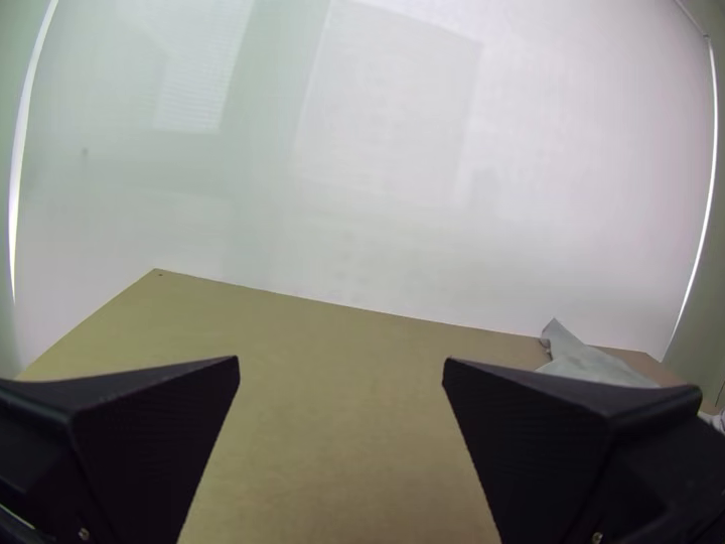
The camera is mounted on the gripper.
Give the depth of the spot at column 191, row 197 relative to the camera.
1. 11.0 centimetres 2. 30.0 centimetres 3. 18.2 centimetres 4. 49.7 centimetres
4.

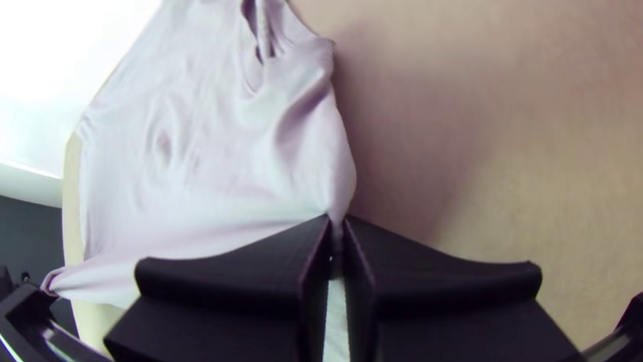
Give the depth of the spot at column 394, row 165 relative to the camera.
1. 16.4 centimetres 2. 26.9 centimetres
1.

